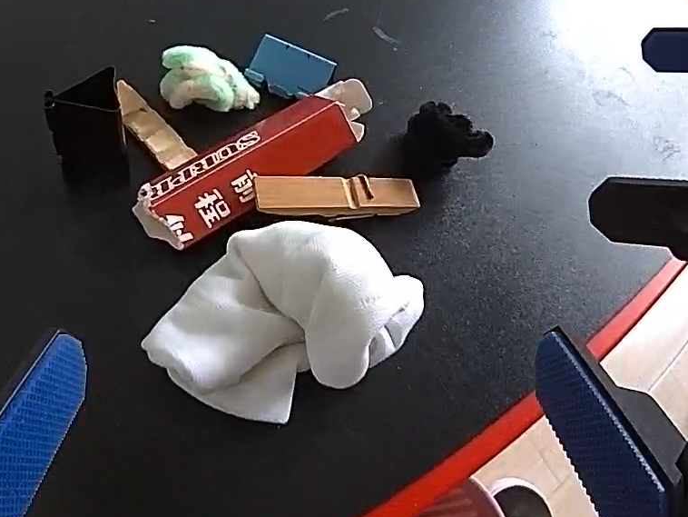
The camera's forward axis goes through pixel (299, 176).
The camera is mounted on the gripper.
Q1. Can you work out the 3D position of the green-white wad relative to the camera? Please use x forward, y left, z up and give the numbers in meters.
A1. [0.195, 0.038, 0.037]

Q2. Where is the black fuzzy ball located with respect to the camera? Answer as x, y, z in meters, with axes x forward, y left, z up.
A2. [0.199, -0.048, 0.018]

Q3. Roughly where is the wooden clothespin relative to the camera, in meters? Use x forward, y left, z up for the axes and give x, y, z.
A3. [0.184, -0.008, -0.003]

